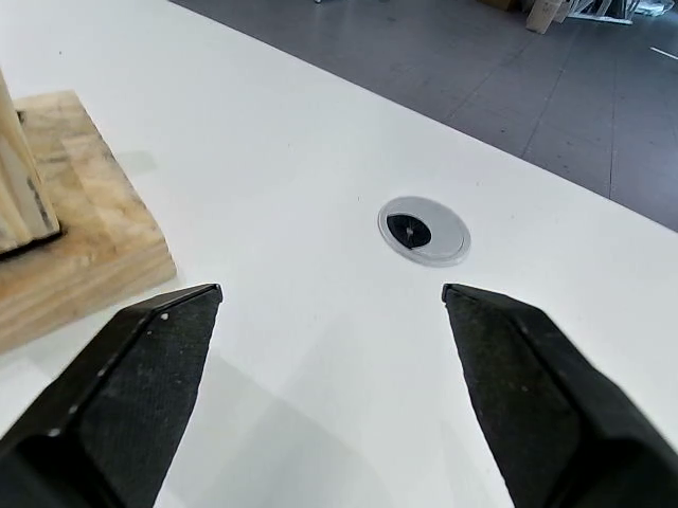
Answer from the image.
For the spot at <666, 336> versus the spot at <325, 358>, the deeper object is the spot at <666, 336>.
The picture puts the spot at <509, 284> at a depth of 7.4 in.
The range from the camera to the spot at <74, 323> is 5.4 in.
